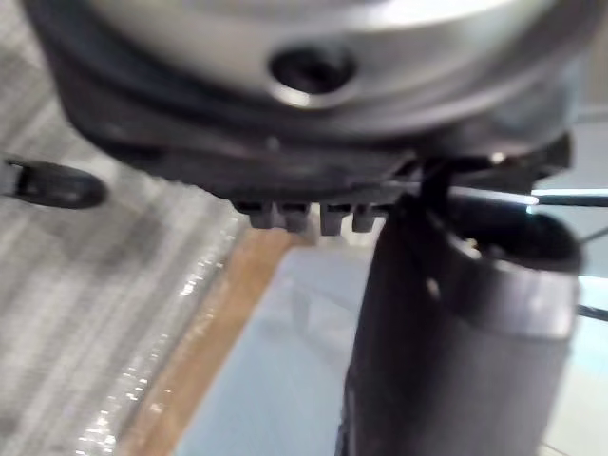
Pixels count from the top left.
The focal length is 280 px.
Relative to the camera, is point (149,256) farther off than point (496,436)? True or false? -> True
From point (63,123), how far is point (168,21)? Give it in centimetres. -> roughly 65.0 centimetres
I'm wondering how far point (201,240) is from point (334,171). Give it in centimetres. -> Somewhere around 67.8 centimetres.
What's the camera's distance to point (63,123)? Give it in centimetres. -> The depth is 49.4 centimetres.
Of point (201,240) and point (404,190), is the latter farther from the camera? True or false? -> False
Say the depth of point (334,171). Give it in centimetres. -> About 5.9 centimetres from the camera.
Tell me the distance from the viewpoint to point (168,21). Give it in centimetres. -> Somewhere near 3.8 centimetres.
Say how far point (149,256) is from point (496,436). Give it in centimetres. -> ~68.4 centimetres
